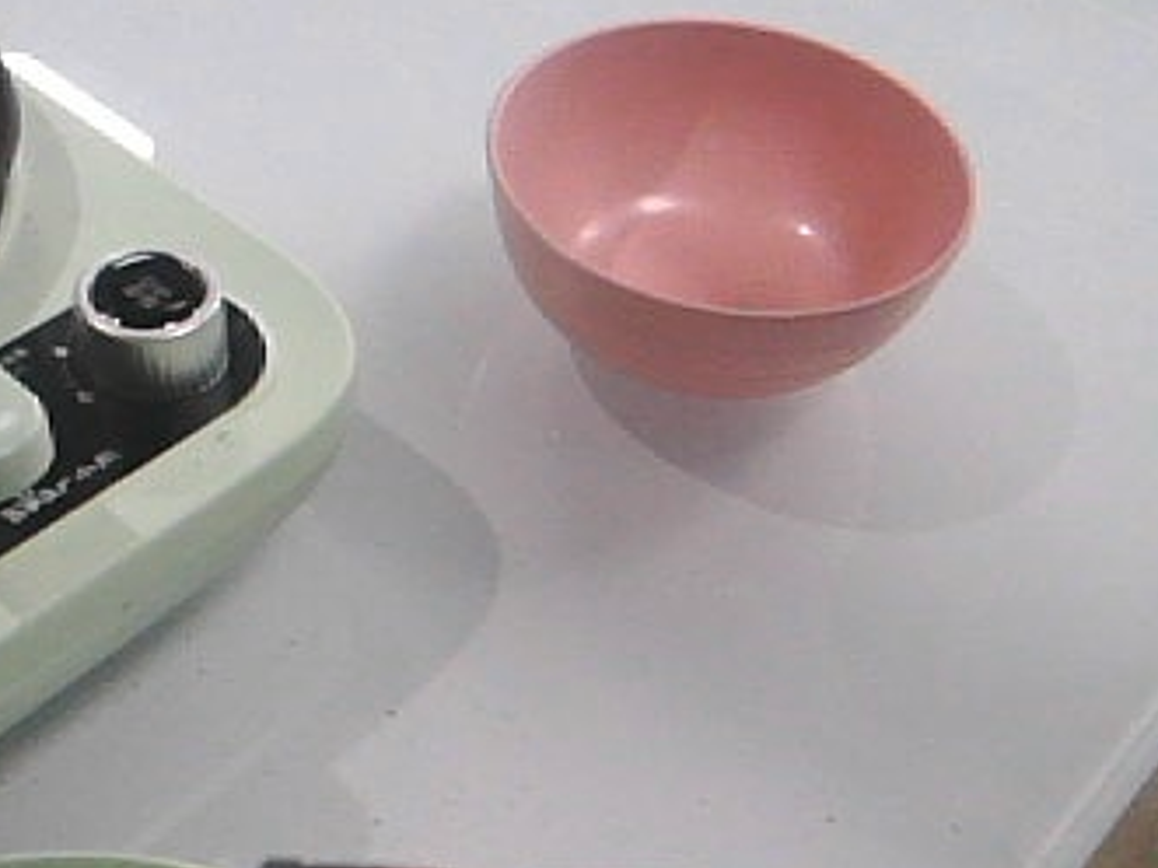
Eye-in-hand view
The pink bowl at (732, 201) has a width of 12.9 cm.
